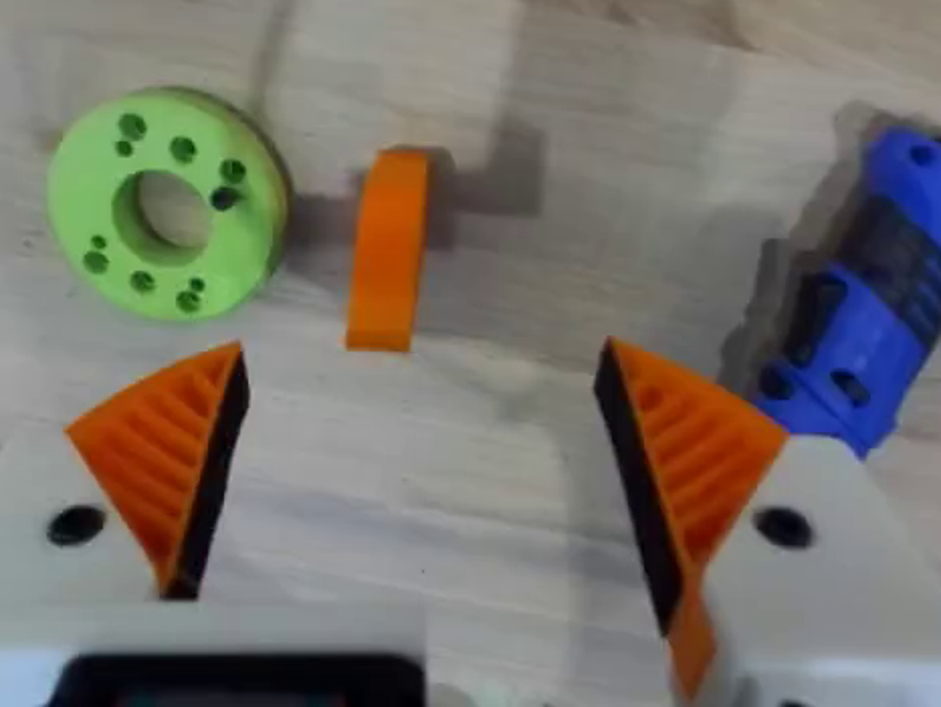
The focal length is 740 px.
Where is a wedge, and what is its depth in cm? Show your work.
Location: (392, 243)
Edges: (354, 247), (423, 253)
Size in the image = √((423 − 354)² + (253 − 247)²) = 69 px
Physical size ≈ 2.1 cm
Distance = focal length × physical size / size in the image = 740 × 2.1 / 69 = 22.5 cm
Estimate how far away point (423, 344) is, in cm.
31.8
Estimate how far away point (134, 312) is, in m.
0.320
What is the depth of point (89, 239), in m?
0.284
